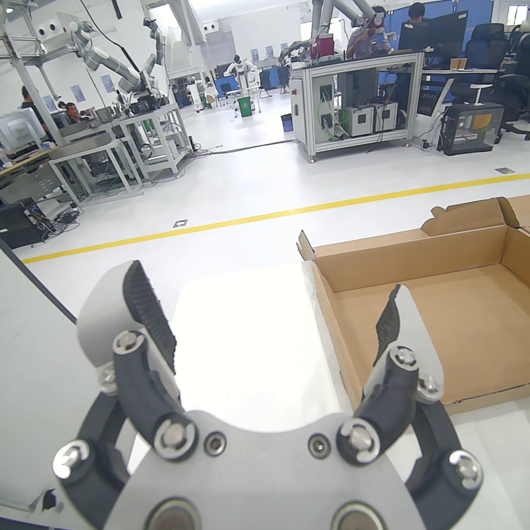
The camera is 305 millimeters above the table.
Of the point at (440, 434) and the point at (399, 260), the point at (440, 434) is higher.
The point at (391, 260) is 30 millimeters above the table.
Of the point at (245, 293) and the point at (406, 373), the point at (406, 373) is higher.
